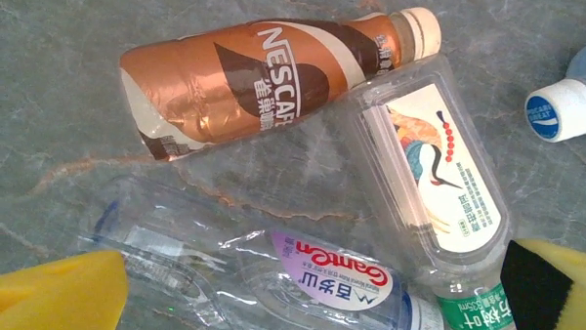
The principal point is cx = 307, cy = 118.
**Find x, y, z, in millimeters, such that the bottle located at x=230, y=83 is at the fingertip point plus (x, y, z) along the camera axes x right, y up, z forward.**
(-35, 50, 75)

